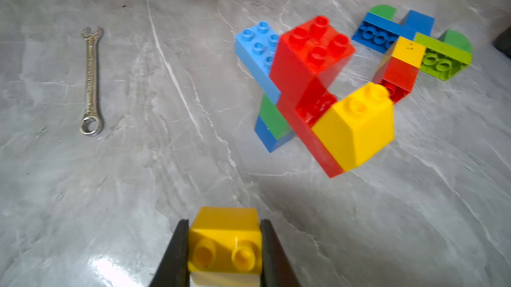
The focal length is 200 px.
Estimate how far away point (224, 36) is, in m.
0.31
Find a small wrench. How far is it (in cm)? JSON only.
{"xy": [92, 117], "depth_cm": 24.0}
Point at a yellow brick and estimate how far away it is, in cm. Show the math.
Pixel: (354, 130)
Endpoints: (341, 100), (380, 149)
Size in the image = sqrt((380 - 341)^2 + (149 - 100)^2) = 63 px
True size: about 3.6 cm
Distance = focal length * true size / size in the image = 200 * 3.6 / 63 = 11.4 cm
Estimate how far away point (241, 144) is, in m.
0.23
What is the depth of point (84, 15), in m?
0.33
